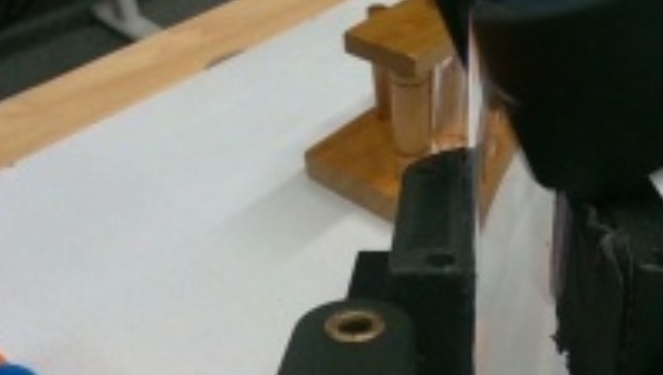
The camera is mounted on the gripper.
the surface at (239,249) depth (from camera) ... 12.4 inches.
the surface at (88,222) z distance from camera ... 13.4 inches.
estimated depth of the surface at (564,5) ... 2.5 inches.
distance between the surface at (303,199) and the surface at (544,25) ... 10.9 inches.
distance from camera to the surface at (138,61) ... 19.4 inches.
depth to the surface at (420,98) ... 11.4 inches.
the surface at (303,199) z-depth ... 13.3 inches.
